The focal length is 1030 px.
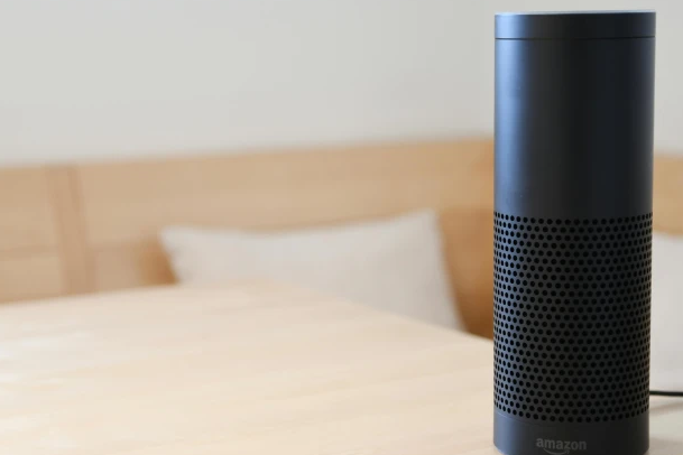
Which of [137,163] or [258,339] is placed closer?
[258,339]

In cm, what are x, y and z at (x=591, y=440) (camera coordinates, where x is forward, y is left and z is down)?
(67, -16, 14)

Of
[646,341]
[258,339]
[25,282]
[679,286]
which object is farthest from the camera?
[25,282]

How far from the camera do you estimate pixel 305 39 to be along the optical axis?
2.41m

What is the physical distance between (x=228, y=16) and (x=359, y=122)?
414 millimetres

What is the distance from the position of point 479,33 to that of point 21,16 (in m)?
1.15

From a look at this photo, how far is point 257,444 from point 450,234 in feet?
5.65

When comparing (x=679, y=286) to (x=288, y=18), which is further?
(x=288, y=18)

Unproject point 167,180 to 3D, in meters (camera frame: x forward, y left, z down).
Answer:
(2.13, 0.36, -0.10)

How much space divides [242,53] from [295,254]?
1.68 ft

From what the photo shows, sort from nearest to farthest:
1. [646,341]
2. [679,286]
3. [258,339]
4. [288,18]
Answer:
[646,341]
[258,339]
[679,286]
[288,18]

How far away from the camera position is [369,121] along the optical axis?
2.50m

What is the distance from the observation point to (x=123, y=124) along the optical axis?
7.28 feet

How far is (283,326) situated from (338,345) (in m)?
0.12

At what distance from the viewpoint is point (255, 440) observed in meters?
0.75

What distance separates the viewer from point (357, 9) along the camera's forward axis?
247 cm

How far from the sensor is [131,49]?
2208 mm

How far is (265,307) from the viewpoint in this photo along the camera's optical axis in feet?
4.12

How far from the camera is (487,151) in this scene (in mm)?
2464

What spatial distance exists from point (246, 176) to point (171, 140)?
202 millimetres

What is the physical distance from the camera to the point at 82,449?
2.45 ft

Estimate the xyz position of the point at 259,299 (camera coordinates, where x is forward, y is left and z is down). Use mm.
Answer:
(1307, 104, 92)

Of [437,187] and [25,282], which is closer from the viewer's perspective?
[25,282]
